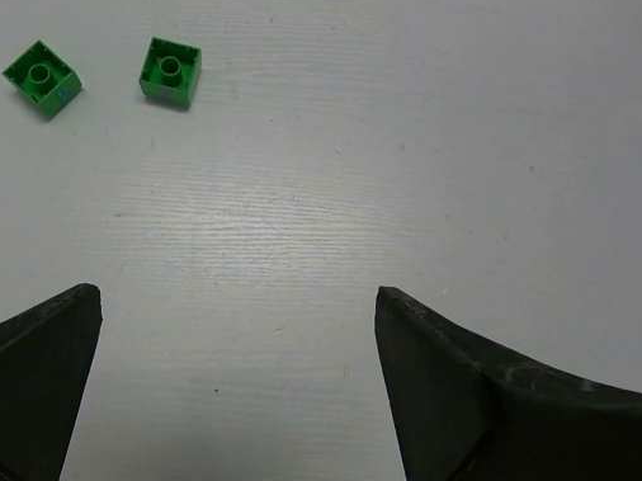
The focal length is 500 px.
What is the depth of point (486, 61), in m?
0.350
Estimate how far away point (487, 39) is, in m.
0.352
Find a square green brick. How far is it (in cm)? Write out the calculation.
Location: (38, 72)
Edge pixels: (25, 98), (62, 61)
Span in the image = sqrt((62 - 25)^2 + (98 - 61)^2) = 52 px
Actual span ≈ 3.3 cm
Depth = focal length * actual span / span in the image = 500 * 3.3 / 52 = 31.7 cm
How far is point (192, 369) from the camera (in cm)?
30.4
